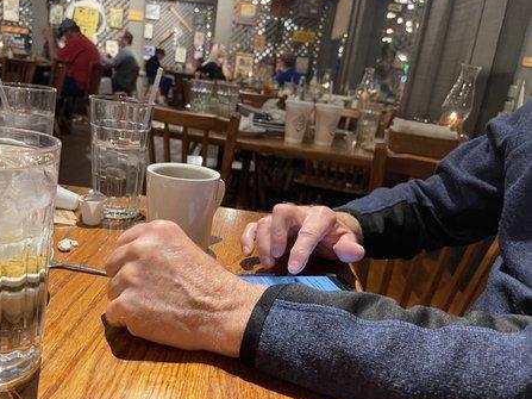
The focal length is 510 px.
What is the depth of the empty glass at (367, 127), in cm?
265.4
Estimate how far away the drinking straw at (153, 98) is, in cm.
105.3
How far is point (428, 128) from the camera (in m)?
2.072
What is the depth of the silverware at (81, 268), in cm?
73.7
